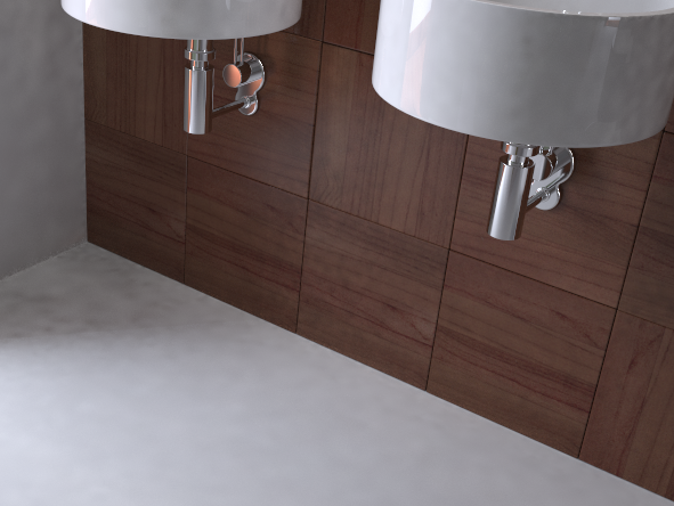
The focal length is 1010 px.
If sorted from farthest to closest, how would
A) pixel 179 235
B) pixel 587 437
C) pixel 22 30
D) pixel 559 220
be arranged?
pixel 179 235 > pixel 22 30 > pixel 587 437 > pixel 559 220

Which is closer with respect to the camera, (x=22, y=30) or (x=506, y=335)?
(x=506, y=335)

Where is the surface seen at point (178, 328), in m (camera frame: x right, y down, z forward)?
(-0.34, 0.16, 2.13)

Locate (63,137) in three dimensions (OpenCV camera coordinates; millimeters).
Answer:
(-620, -262, 2261)

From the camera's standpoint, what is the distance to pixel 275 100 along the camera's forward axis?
6.47 feet

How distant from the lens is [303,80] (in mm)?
1918

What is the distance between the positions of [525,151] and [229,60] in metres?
0.72

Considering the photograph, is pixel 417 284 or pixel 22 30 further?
pixel 22 30

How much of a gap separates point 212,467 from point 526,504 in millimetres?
541

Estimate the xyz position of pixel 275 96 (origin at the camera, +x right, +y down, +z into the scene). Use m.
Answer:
(-0.12, -0.31, 1.97)

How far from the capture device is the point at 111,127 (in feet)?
7.41

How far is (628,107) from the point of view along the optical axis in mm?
1290

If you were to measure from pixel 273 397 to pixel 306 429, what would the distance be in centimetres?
11

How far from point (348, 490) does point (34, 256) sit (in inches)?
39.6

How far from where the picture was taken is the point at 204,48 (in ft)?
5.93

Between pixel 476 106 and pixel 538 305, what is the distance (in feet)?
2.04

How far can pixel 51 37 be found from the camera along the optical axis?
7.01ft

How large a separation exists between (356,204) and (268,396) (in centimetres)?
41

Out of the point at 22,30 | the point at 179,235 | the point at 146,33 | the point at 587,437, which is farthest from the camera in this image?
the point at 179,235

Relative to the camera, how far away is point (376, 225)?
6.37 ft

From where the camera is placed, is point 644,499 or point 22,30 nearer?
point 644,499

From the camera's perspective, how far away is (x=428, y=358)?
1982 millimetres

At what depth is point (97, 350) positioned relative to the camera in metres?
2.03
